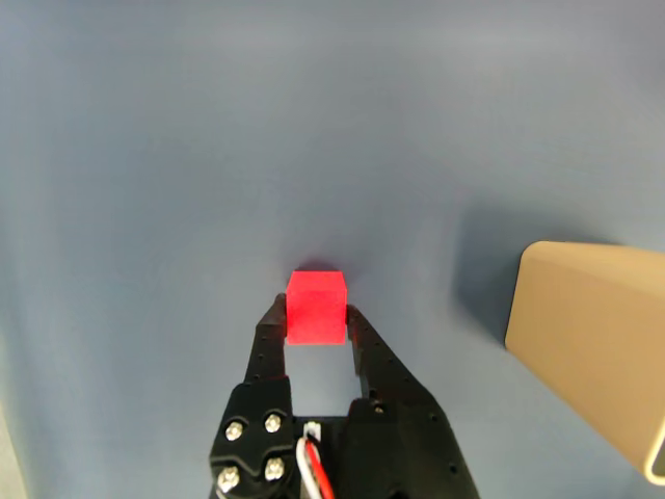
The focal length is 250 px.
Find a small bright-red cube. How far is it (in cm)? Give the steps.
Location: (315, 293)
Edge pixels: (287, 308), (345, 308)
Size in the image = 345 - 287 = 58 px
Real size ≈ 2.9 cm
Distance = focal length × real size / size in the image = 250 × 2.9 / 58 = 12.5 cm
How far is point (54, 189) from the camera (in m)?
0.145
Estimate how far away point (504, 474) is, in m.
0.164
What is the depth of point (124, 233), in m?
0.148
